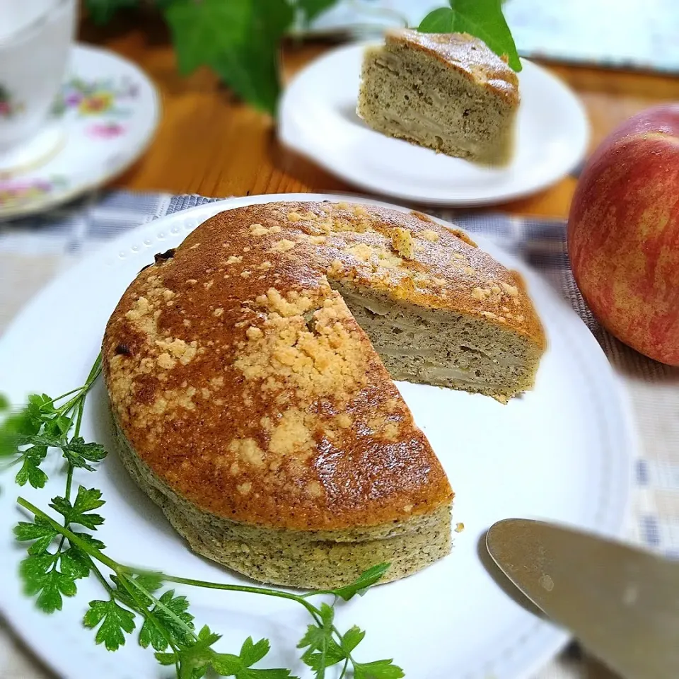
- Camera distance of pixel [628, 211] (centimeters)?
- 41 centimeters
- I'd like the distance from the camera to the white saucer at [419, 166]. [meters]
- 0.42 meters
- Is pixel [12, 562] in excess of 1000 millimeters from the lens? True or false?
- False
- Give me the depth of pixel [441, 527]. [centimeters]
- 41 centimeters
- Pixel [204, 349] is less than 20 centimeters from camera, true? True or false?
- False
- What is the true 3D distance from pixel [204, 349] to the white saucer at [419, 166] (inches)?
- 5 inches
